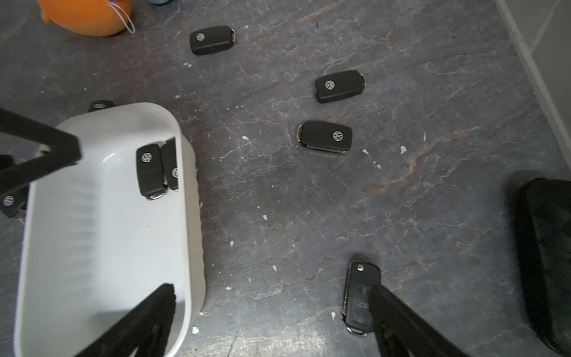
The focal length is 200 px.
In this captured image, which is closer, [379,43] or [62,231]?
[62,231]

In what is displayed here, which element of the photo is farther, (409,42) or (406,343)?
(409,42)

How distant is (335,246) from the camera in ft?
0.789

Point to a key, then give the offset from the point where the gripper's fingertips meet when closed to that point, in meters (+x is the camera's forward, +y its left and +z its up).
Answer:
(359, 293), offset (0.118, -0.090, -0.064)

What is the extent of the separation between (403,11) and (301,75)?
186mm

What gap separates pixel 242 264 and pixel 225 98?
0.702ft

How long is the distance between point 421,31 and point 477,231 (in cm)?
26.9

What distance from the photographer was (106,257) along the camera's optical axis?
25.0 centimetres

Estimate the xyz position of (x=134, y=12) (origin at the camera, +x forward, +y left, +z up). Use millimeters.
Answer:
(340, 238, 264)

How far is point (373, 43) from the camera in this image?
298mm

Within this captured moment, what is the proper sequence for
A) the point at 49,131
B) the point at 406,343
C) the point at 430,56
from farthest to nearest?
the point at 430,56
the point at 49,131
the point at 406,343

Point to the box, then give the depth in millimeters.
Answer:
(102, 231), 258 millimeters

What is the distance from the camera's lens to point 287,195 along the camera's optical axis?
10.14 inches

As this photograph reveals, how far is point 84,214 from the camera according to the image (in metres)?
0.253

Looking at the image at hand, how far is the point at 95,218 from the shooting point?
25.9 cm

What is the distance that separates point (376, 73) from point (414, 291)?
0.875ft

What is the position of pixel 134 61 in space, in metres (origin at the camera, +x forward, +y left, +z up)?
(0.317, 0.222, 0.173)

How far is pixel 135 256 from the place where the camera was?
0.248 meters

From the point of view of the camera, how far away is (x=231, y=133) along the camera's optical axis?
0.921 ft
